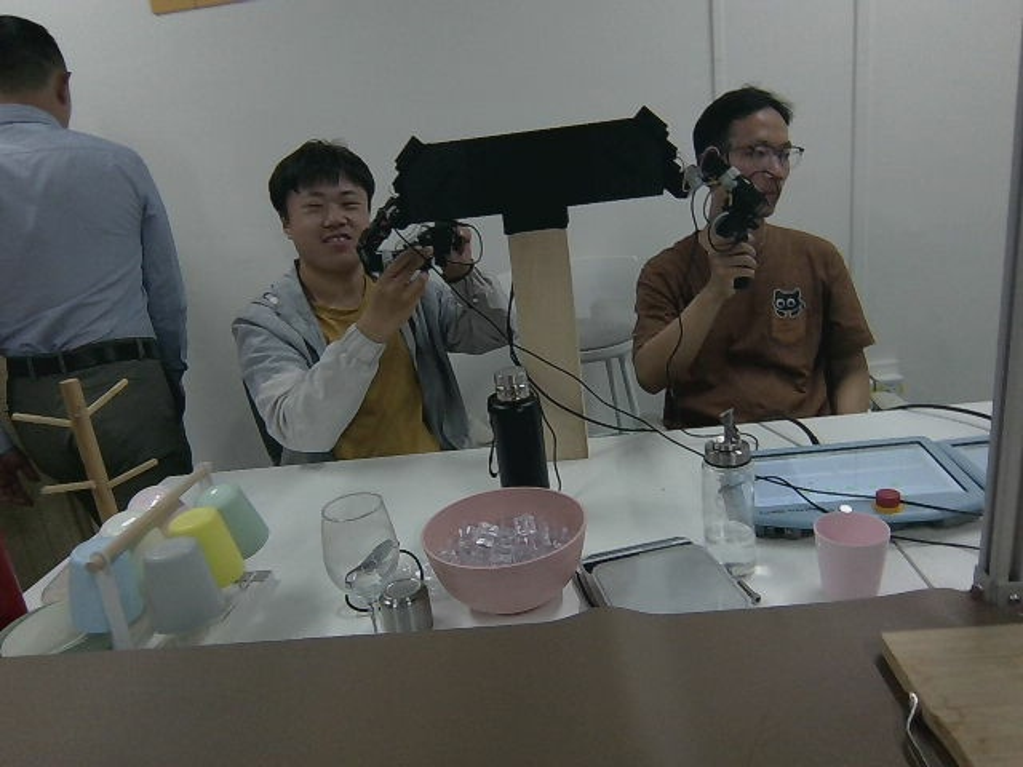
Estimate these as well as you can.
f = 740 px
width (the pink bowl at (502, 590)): 0.186 metres
